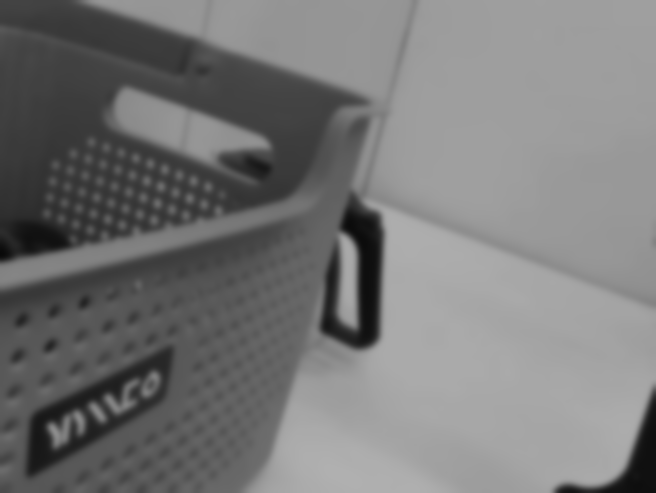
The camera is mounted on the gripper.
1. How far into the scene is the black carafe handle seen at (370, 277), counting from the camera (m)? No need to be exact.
0.52 m
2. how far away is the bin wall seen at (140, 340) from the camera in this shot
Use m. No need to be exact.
0.25 m
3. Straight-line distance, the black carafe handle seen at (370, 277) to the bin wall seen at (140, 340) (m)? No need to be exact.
0.29 m
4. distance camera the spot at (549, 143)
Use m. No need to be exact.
0.91 m
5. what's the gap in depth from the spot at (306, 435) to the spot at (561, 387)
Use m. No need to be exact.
0.15 m
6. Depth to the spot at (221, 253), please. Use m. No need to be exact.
0.27 m
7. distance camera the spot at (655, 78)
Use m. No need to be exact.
0.84 m
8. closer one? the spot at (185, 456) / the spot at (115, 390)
The spot at (115, 390)
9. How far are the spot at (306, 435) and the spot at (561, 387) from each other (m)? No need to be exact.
0.24 m
